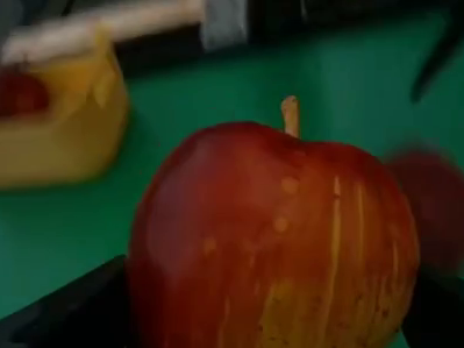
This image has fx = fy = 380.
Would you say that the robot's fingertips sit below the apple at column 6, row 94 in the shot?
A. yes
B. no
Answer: A
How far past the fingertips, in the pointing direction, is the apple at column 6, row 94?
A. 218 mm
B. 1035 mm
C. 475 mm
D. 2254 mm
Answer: A
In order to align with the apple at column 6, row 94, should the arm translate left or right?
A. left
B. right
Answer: A
